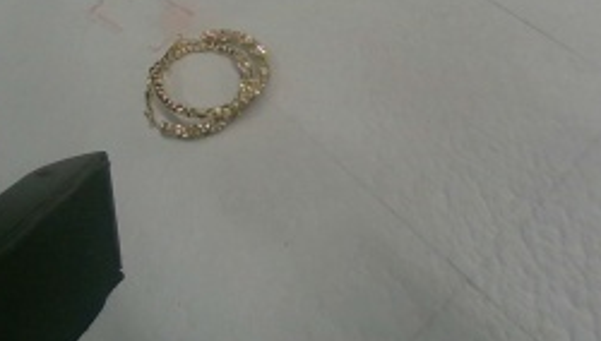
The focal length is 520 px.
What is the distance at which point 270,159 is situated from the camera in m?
0.187

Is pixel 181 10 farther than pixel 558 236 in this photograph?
Yes

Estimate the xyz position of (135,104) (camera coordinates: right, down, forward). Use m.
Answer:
(-0.064, -0.026, 0.207)

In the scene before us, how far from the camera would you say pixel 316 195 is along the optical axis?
17.9 cm

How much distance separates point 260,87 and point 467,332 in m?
0.111

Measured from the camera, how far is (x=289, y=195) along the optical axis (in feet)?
0.592

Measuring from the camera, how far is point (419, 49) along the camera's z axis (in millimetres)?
197

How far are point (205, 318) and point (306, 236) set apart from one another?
4.1 cm

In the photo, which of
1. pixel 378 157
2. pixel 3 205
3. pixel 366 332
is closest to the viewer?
pixel 3 205

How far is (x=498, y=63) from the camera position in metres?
0.189

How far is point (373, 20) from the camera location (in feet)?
0.674

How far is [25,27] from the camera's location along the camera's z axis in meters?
0.233

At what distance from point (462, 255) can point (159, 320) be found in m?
0.098

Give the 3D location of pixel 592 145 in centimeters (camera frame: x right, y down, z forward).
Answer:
(9.8, -0.8, 17.1)

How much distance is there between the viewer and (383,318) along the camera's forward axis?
0.160 meters

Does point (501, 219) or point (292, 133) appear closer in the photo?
point (501, 219)

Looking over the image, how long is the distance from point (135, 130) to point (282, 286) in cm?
8.4

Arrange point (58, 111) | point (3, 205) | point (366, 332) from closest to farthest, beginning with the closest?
1. point (3, 205)
2. point (366, 332)
3. point (58, 111)

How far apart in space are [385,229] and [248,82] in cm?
7.7

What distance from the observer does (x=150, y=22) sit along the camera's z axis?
0.223 metres

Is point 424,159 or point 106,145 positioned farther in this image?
point 106,145

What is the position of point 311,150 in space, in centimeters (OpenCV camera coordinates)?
(0.4, -0.7, 18.6)

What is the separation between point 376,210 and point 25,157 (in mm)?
135
